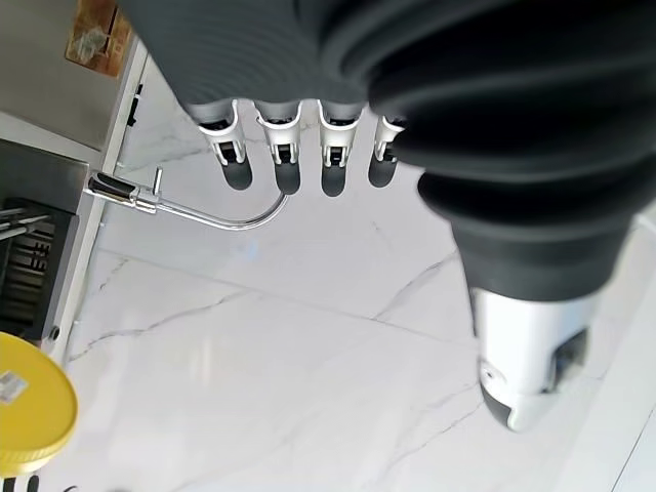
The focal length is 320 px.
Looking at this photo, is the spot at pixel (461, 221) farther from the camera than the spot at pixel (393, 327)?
Nope.

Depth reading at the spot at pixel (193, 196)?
25.4 inches.

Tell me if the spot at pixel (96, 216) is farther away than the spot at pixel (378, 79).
Yep.

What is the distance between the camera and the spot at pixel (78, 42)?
17.9 inches.

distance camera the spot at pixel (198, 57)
2.8 inches.

